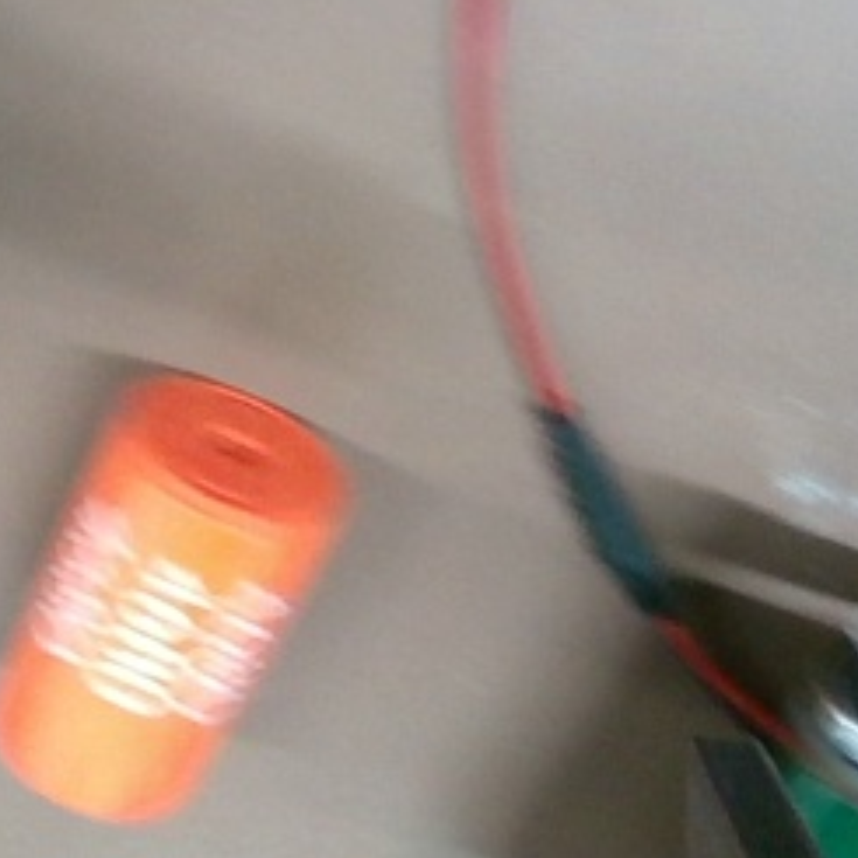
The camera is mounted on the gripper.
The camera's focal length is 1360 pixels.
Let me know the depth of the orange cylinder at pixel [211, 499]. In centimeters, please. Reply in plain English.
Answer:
The distance between the lens and the orange cylinder at pixel [211, 499] is 25.1 cm.
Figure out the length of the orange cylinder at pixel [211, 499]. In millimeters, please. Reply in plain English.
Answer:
The estimate for the length of the orange cylinder at pixel [211, 499] is 90 mm.
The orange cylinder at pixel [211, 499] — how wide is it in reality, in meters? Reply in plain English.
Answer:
From the image, the width of the orange cylinder at pixel [211, 499] is estimated at 0.047 m.
